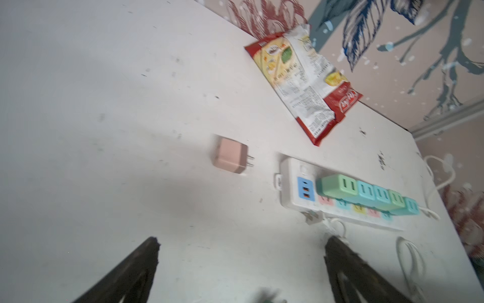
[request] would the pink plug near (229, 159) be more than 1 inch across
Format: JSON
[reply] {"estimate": true}
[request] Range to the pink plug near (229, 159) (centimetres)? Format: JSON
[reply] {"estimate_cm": 25.0}
